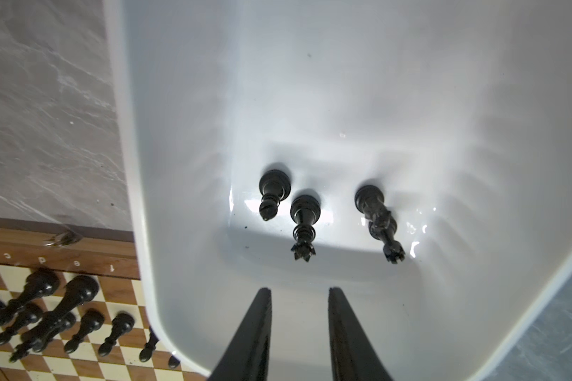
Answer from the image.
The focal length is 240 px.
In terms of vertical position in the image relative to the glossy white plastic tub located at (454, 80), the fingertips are further down.
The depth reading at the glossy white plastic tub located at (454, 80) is 12.4cm.
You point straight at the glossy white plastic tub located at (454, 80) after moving 8.3cm right and 6.9cm up.
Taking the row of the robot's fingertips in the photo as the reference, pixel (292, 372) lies below it.
